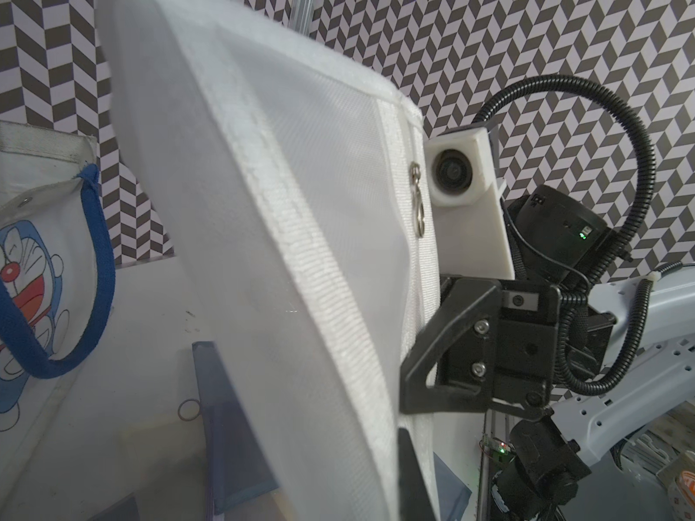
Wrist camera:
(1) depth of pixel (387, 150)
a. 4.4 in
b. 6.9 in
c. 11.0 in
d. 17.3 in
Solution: a
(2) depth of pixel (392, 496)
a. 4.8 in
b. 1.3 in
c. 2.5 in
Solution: c
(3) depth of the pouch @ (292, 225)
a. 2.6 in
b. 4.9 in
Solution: a
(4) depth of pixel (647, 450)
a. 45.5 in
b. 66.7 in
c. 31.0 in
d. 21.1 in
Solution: d
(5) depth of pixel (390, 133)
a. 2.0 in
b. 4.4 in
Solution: b
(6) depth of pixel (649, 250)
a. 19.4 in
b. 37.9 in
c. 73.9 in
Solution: a
